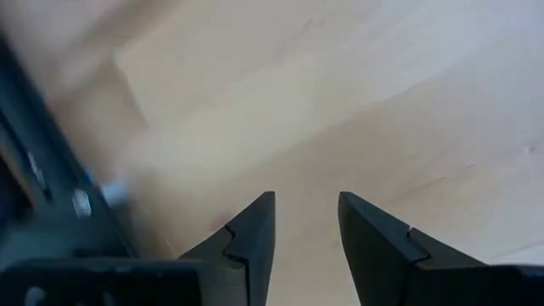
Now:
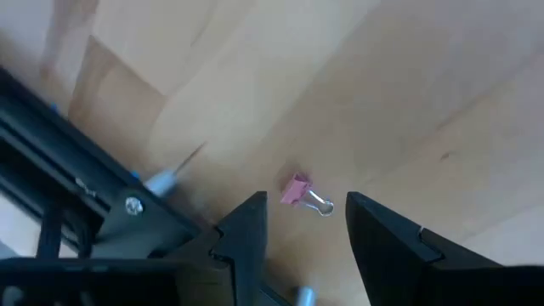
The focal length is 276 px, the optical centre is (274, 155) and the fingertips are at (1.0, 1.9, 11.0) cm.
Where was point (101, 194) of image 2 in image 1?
[52, 183]
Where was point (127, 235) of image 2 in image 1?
[55, 227]
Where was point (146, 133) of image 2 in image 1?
[118, 149]
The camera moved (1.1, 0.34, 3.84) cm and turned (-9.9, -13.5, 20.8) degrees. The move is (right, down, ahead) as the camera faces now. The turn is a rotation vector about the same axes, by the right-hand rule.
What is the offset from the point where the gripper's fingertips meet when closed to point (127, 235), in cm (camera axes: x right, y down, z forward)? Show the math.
Same point in image 1: (55, 227)
Lens distortion: small
Without the rotation = (55, 227) rotated by (9.9, 13.5, -20.8) degrees = (175, 223)
Shift in x = 175 - 127 = 48 px
Pixels from centre = 175 - 274 = -99 px
Depth = (focal length · move right - pixels from centre · move ahead) / shift = (276 · 1.1 - (-99) · 3.84) / 48 = (303.6 - (-380.16)) / 48 = 683.76 / 48 = 14.2 cm
Right of the camera ≈ -7.7 cm
Down from the camera ≈ 4.2 cm
Offset = (right, down, depth) - fingertips = (-7.7, 4.2, 14.2) - (1.0, 1.9, 11.0) = (-8.7, 2.3, 3.2) cm
Between the fingers? no
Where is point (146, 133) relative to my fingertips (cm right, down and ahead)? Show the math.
Same point in image 1: (118, 149)
Lens distortion: small
Without the rotation = (118, 149) rotated by (9.9, 13.5, -20.8) degrees = (193, 144)
Shift in x = 193 - 146 = 47 px
Pixels from centre = 193 - 274 = -81 px
Depth = (focal length · move right - pixels from centre · move ahead) / shift = (276 · 1.1 - (-81) · 3.84) / 47 = (303.6 - (-311.04)) / 47 = 614.64 / 47 = 13.1 cm
Right of the camera = (x - centre x) · depth / focal length = (146 - 274) · 13.1 / 276 = -6.1 cm
Down from the camera = (y - centre y) · depth / focal length = (133 - 155) · 13.1 / 276 = -1.0 cm
Offset = (right, down, depth) - fingertips = (-6.1, -1.0, 13.1) - (1.0, 1.9, 11.0) = (-7.1, -2.9, 2.1) cm
Between the fingers? no
